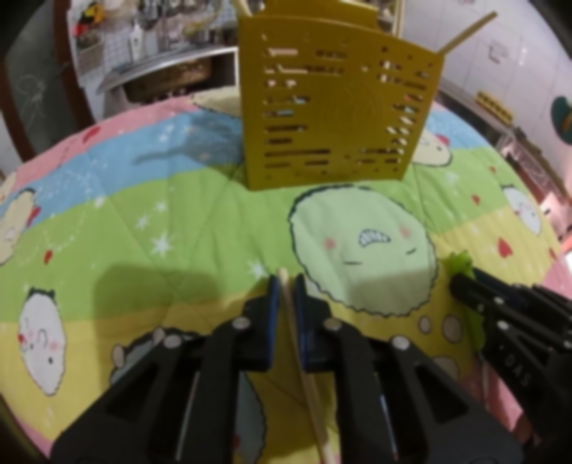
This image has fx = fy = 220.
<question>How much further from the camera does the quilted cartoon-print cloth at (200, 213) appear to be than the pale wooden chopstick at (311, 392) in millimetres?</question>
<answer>65 mm</answer>
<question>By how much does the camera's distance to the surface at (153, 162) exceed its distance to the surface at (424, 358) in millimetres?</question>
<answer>127 mm</answer>
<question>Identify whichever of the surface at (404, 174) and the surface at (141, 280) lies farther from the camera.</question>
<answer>the surface at (404, 174)</answer>
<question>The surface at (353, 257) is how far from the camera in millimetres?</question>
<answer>137 mm</answer>
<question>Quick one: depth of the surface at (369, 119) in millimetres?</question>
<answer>139 mm</answer>
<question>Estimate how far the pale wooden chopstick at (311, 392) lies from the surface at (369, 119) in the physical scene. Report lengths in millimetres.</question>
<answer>176 mm</answer>
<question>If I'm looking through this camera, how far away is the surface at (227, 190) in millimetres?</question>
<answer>167 mm</answer>
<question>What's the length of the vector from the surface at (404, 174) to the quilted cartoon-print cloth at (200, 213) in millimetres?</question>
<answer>189 mm</answer>
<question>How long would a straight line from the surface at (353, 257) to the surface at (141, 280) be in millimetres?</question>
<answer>140 mm</answer>
